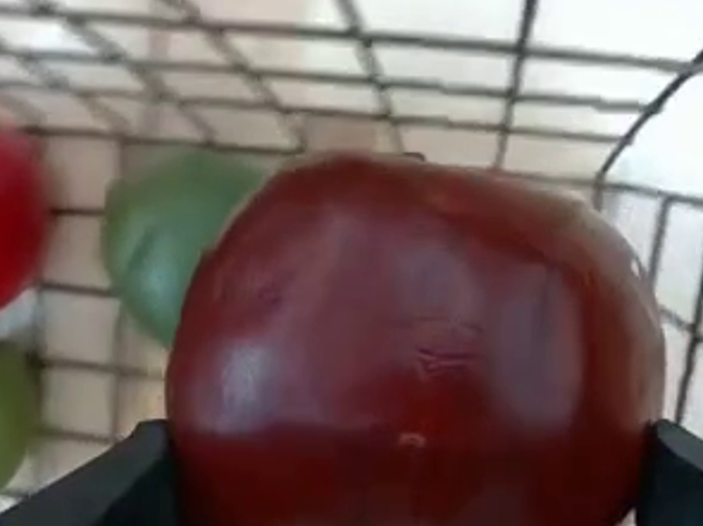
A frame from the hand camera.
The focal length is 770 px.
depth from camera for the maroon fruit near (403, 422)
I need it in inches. 3 in.
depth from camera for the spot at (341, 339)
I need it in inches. 3 in.
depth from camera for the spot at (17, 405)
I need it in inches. 9 in.
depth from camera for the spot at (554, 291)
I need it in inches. 4 in.
